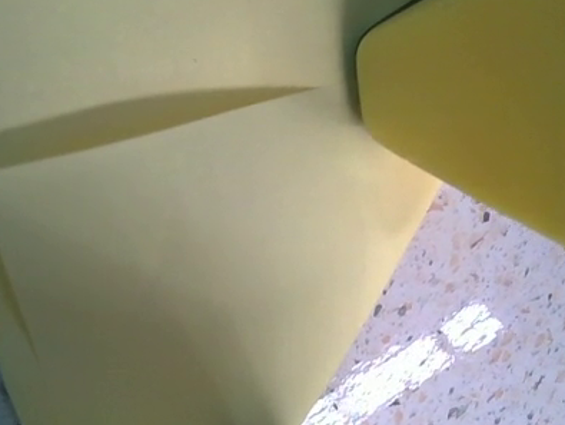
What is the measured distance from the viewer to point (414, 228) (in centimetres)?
10.0

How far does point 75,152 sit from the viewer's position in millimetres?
65

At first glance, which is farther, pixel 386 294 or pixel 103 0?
pixel 386 294

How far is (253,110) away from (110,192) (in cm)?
2.2

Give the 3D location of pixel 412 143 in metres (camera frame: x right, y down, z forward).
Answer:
(0.018, -0.009, 0.077)

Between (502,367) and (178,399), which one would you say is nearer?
(178,399)

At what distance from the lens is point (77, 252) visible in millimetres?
68

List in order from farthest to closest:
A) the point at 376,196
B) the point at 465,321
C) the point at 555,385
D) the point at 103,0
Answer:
the point at 555,385, the point at 465,321, the point at 376,196, the point at 103,0

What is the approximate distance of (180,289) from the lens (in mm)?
76

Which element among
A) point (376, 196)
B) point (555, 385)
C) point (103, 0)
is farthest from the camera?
point (555, 385)

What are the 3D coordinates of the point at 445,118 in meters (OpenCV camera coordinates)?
(0.020, -0.012, 0.071)

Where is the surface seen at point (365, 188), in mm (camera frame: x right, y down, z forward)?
(13, -4, 92)

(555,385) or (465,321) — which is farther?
(555,385)

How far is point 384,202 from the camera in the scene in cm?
9.5

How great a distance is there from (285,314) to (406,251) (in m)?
0.027

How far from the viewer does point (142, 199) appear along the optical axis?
71 millimetres

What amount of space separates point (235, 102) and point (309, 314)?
37mm

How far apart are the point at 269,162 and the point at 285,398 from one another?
4.0cm

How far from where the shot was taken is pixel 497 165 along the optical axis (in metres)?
0.067

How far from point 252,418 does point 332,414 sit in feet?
0.060

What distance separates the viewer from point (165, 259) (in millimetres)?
74

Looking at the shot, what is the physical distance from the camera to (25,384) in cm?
6.8

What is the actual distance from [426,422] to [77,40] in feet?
0.325
